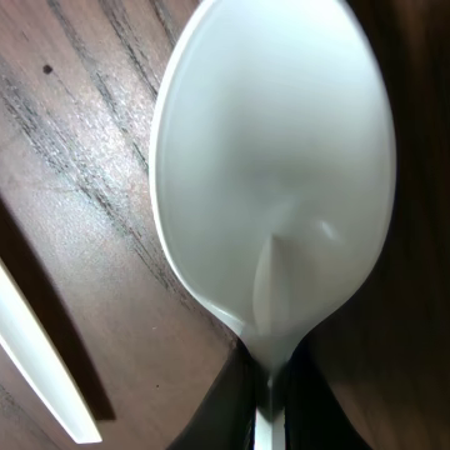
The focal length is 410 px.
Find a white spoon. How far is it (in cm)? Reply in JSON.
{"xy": [275, 139], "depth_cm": 6.6}
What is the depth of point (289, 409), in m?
0.064
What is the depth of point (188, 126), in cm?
6.5
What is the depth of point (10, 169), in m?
0.074
